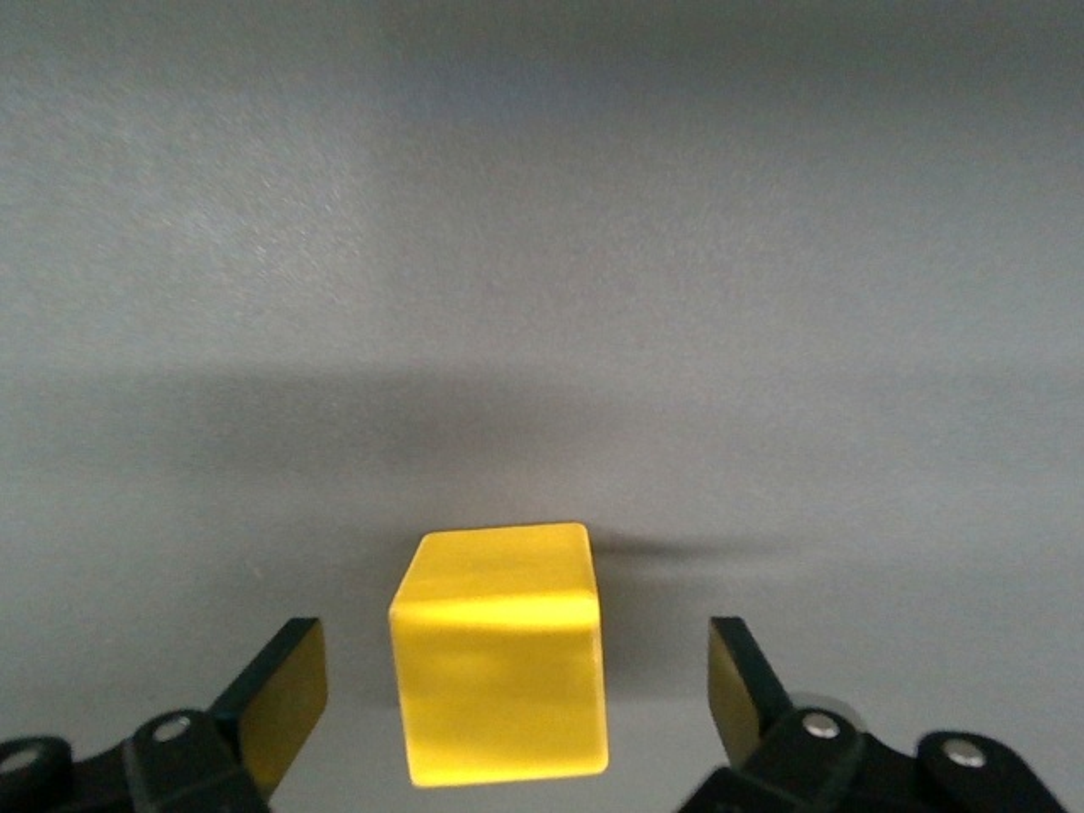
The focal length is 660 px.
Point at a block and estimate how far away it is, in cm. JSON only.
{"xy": [495, 608], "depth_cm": 15.4}
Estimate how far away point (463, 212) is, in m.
0.18
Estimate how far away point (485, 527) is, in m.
0.20
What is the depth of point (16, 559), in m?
0.20
